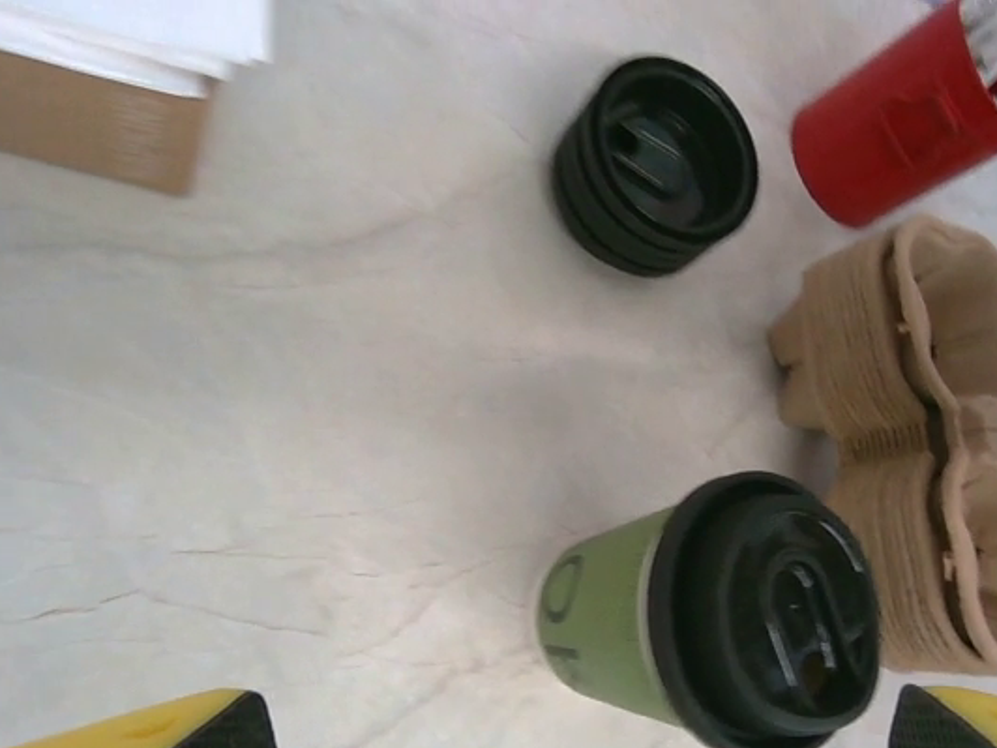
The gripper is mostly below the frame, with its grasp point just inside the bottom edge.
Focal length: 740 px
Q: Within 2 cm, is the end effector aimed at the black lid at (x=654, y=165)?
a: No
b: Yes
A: a
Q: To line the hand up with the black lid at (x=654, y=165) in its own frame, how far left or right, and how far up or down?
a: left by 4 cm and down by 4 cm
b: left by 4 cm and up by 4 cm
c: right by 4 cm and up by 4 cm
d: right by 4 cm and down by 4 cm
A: c
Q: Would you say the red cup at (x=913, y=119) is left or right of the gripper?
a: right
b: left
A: a
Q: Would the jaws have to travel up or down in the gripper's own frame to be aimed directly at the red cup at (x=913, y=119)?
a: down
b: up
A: b
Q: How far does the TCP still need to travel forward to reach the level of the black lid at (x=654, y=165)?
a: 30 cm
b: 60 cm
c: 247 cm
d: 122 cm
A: a
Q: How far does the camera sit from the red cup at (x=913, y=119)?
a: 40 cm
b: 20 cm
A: a
